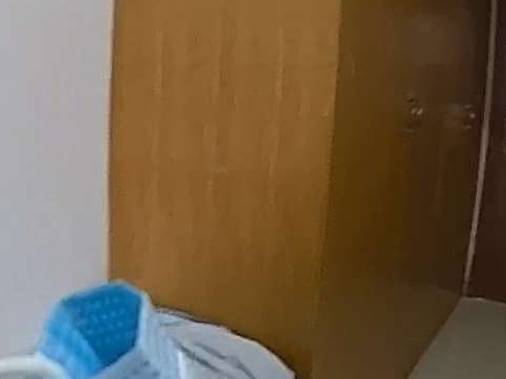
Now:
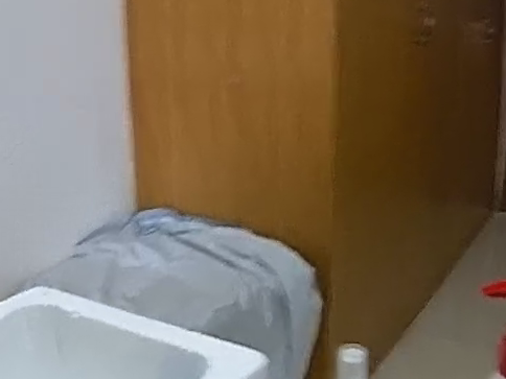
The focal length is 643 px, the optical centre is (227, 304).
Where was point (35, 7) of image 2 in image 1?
[18, 79]
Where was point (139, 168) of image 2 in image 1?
[113, 260]
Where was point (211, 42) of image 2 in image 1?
[199, 129]
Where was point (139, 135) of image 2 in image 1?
[116, 219]
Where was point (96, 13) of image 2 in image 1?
[81, 88]
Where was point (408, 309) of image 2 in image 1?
out of view
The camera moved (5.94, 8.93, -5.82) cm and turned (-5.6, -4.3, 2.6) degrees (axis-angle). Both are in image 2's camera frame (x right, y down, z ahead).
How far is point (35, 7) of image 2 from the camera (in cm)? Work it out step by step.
In image 1: (18, 79)
Lens distortion: too large to triangulate
Estimated depth ~ 130.1 cm
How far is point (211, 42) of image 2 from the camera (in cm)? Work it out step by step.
In image 1: (199, 129)
Lens distortion: too large to triangulate
Estimated depth ~ 145.4 cm
